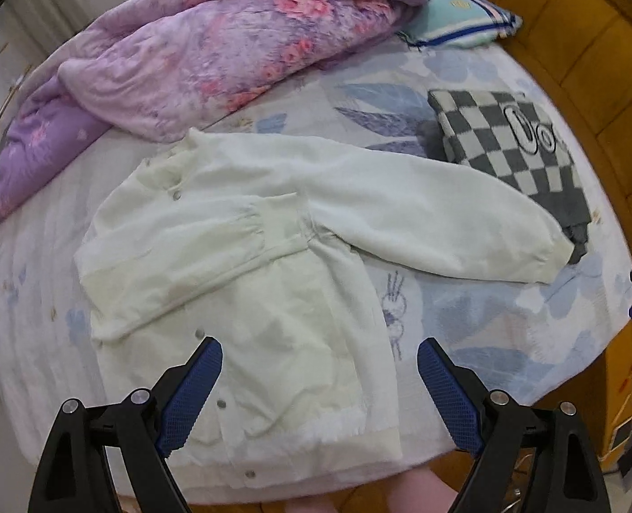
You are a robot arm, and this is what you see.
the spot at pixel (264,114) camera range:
49.5 cm
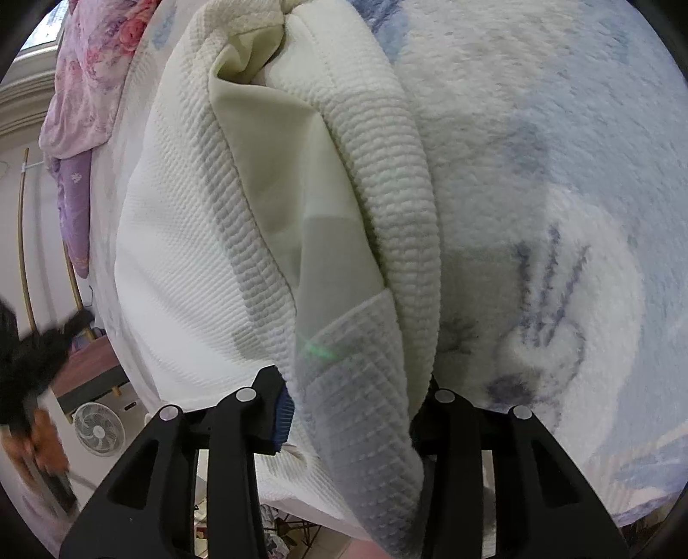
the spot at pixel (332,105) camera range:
9.4 cm
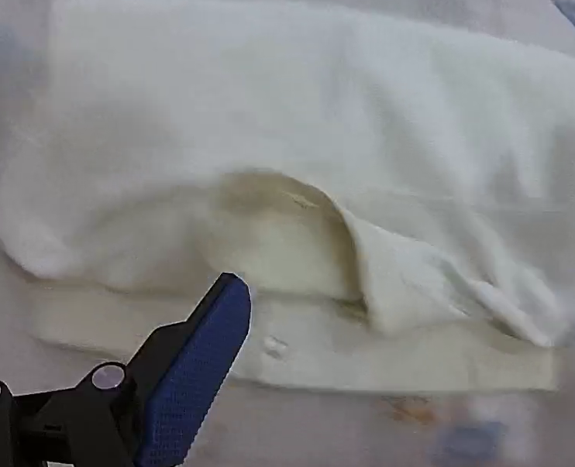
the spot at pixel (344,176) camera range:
40.6 cm
